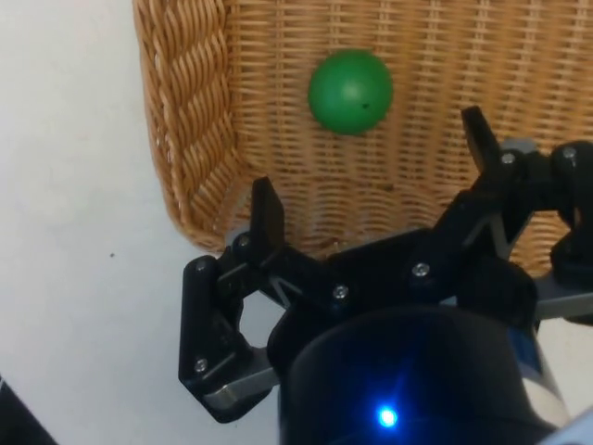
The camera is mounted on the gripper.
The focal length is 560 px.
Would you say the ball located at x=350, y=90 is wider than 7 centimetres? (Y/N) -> N
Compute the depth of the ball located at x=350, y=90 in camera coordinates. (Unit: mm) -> I'd say 276 millimetres.
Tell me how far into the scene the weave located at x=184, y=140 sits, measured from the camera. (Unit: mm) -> It's roughly 305 millimetres from the lens.
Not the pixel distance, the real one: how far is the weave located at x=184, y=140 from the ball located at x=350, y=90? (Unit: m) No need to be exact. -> My estimate is 0.09 metres.
